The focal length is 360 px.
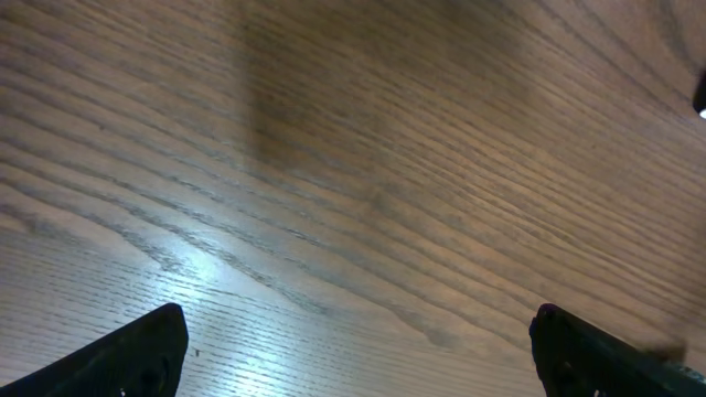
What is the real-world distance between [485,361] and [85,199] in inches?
9.87

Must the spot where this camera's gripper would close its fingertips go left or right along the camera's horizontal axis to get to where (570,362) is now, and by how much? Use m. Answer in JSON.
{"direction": "right", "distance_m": 0.047}

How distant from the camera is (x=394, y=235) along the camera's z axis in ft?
0.675

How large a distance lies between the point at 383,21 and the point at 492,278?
163 millimetres

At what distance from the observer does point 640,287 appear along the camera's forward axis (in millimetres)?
250

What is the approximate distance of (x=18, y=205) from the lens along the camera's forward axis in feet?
0.545

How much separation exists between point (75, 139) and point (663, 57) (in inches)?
12.91

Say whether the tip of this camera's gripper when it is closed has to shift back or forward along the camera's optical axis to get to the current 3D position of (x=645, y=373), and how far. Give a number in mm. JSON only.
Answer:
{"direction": "back", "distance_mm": 33}

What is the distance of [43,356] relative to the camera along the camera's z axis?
7.15 inches

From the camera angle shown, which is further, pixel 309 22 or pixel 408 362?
pixel 408 362

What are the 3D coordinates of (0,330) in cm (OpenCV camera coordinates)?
(-17.5, 6.5, 17.5)

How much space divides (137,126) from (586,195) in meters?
0.259

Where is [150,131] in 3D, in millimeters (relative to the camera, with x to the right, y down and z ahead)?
(-99, -32, 171)

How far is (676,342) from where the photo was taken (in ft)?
0.879

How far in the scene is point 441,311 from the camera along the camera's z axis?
0.729 feet

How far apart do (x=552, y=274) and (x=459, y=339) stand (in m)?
0.074

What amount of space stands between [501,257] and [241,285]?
0.511 feet

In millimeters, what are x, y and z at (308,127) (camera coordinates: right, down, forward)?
(-25, -37, 185)

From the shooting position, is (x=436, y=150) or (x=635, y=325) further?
(x=635, y=325)

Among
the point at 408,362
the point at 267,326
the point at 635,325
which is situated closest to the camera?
the point at 267,326

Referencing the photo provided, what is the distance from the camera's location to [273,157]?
0.184 meters

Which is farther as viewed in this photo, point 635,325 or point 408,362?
point 635,325

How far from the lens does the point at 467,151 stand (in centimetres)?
20.4

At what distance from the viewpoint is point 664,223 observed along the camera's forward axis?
0.243 meters

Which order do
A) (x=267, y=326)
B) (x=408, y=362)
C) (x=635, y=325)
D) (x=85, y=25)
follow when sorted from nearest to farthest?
(x=85, y=25) < (x=267, y=326) < (x=408, y=362) < (x=635, y=325)

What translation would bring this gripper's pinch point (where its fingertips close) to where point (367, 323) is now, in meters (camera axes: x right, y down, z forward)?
(0.008, 0.041, 0.119)

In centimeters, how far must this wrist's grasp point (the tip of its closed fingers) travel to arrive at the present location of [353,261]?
10.9
